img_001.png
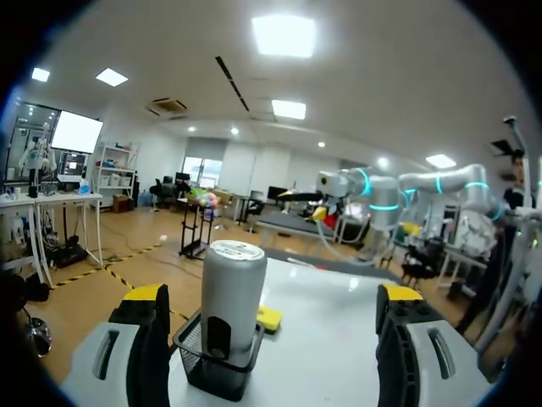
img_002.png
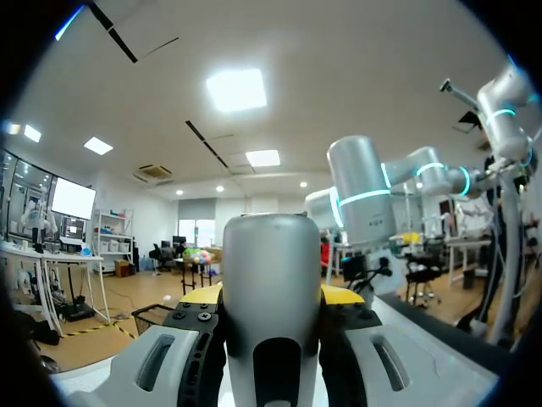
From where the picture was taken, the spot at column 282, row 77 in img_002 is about five feet away.
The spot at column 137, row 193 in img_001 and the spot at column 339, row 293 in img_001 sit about seventeen feet from each other.
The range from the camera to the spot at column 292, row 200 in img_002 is seventeen feet.
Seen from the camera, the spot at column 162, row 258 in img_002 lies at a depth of fourteen feet.
